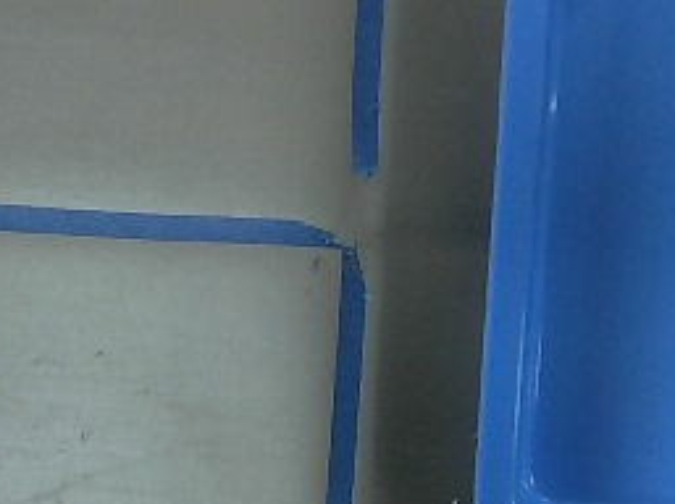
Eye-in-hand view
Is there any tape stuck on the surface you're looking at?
Yes, there are strips of blue tape on the surface.
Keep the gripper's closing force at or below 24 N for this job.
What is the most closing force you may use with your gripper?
24 N
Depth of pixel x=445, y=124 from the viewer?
46.1 cm.
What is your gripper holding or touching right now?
I can't see my gripper in this view, and nothing appears to be held.
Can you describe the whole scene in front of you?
I see a dull grey surface marked with strips of blue tape, one running across from the left and others running up and down. On the right is part of a glossy blue plastic container, with a dark shadow beside it.
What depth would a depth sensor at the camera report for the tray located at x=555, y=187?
46.2 cm.
